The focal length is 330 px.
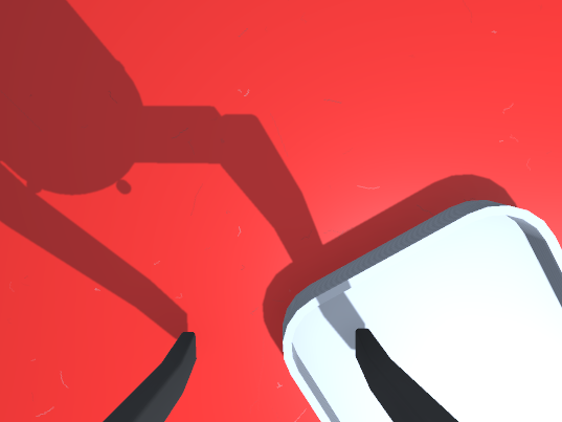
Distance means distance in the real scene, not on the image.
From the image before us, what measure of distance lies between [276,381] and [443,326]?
89mm

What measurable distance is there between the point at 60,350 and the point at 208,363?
79 mm

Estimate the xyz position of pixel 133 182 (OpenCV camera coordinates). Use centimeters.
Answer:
(-7.1, -1.4, 15.7)

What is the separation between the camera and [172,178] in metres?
0.157

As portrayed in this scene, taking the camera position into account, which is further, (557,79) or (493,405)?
(493,405)

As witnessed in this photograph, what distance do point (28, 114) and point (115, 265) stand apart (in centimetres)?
8.2

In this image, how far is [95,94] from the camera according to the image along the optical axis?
0.492 ft

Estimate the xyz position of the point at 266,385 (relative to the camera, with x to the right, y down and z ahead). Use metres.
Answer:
(-0.008, 0.092, 0.177)

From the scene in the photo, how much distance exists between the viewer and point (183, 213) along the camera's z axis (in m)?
0.160

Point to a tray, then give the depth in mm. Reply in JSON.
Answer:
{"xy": [459, 335], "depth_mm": 167}

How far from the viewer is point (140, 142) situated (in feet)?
0.505

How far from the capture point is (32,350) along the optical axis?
174 millimetres

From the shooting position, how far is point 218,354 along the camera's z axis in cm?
17.4

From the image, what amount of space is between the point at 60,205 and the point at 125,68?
7.4 cm

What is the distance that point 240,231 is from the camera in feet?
0.530

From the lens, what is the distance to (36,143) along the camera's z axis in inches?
6.07
